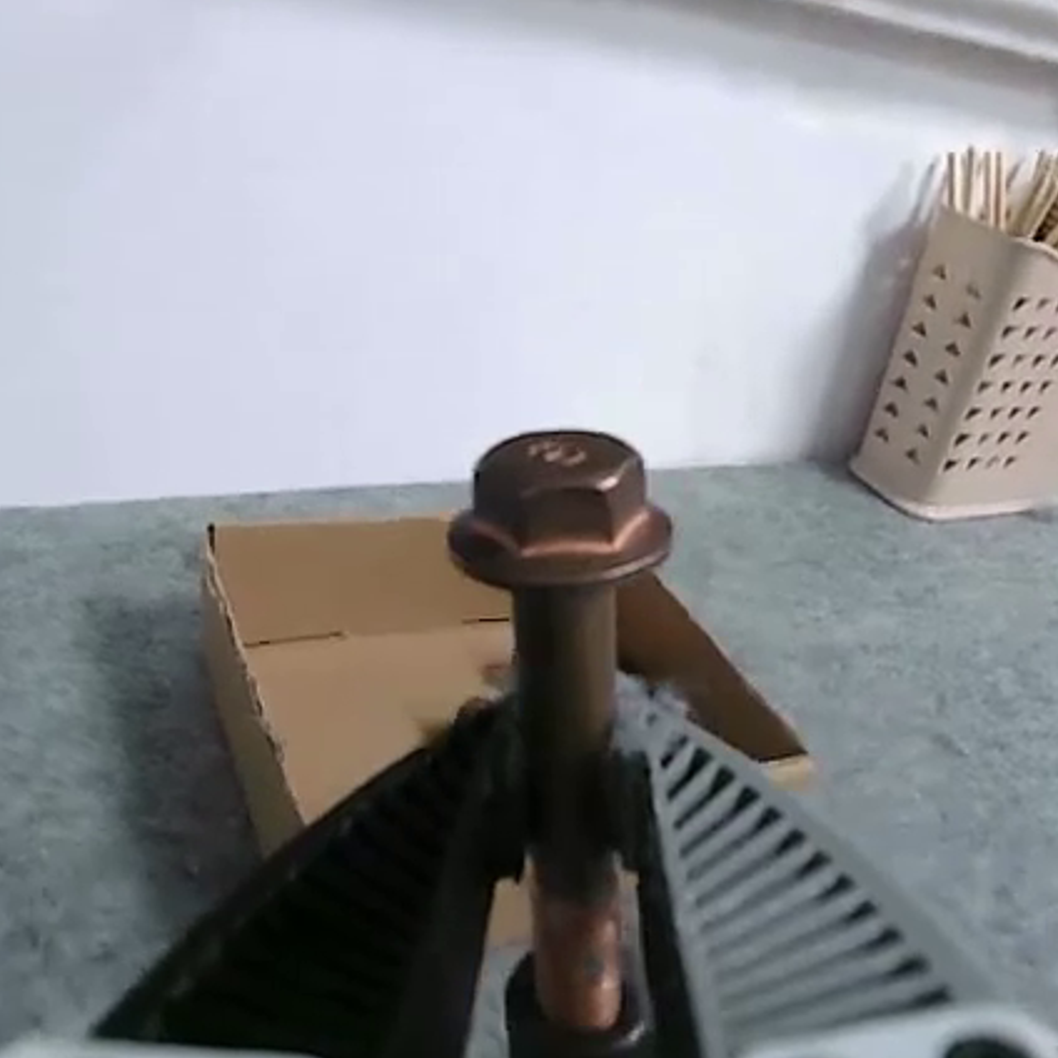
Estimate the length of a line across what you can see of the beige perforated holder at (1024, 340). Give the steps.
True span ~ 15.2 cm
Edge pixels: (968, 514), (1056, 254)
Span in the image = sqrt((1056 - 968)**2 + (514 - 254)**2) = 274 px
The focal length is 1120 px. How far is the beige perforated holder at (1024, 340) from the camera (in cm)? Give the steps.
Depth = focal length * true span / span in the image = 1120 * 15.2 / 274 = 62.1 cm
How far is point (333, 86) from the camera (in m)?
0.421
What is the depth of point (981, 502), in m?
0.643
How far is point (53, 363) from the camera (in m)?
0.423
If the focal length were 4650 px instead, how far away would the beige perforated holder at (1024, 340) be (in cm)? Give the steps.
Depth = focal length * true span / span in the image = 4650 * 15.2 / 274 = 258.0 cm
